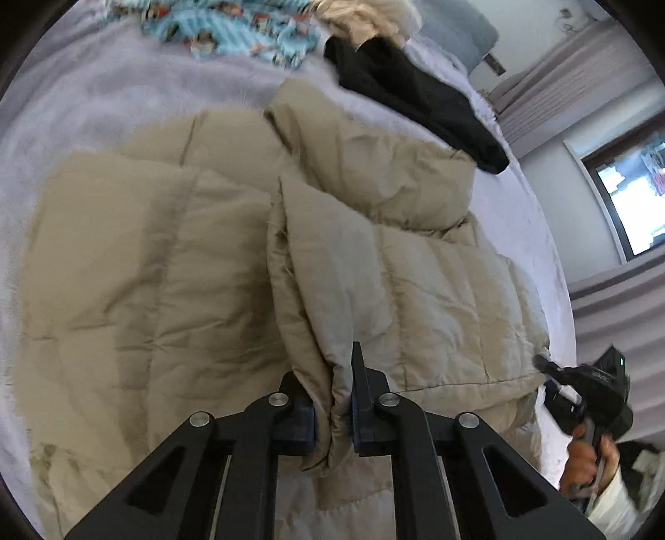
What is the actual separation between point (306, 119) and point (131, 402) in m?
0.218

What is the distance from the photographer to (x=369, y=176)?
0.195 m

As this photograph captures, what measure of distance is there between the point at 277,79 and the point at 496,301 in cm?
35.0

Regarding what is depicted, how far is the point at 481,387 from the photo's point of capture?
17.1cm

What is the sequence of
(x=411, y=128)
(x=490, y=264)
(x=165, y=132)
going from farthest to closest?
(x=411, y=128)
(x=490, y=264)
(x=165, y=132)

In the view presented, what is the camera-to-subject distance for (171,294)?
0.108 meters

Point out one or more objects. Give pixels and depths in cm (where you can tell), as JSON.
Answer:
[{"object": "blue patterned garment", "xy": [241, 29]}, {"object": "bed", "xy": [83, 104]}, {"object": "beige puffer jacket", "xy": [174, 290], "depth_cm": 10.9}, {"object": "black garment", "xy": [415, 96], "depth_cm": 36.4}, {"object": "cream knit", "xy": [366, 16]}]

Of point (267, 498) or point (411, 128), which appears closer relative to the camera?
point (267, 498)

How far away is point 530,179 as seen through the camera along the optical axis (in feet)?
3.813

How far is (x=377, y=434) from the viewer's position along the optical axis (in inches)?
2.60

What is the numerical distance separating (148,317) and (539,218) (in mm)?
1001

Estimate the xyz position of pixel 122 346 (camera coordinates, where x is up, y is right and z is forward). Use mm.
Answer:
(-30, -100, 87)

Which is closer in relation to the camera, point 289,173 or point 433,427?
point 433,427

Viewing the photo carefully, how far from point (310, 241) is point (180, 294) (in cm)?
7.0

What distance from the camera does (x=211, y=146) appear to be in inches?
5.55

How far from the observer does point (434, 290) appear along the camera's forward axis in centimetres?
18.5

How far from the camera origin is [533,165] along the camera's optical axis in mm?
1131

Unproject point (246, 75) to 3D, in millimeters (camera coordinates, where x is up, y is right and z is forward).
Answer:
(238, -101, 211)
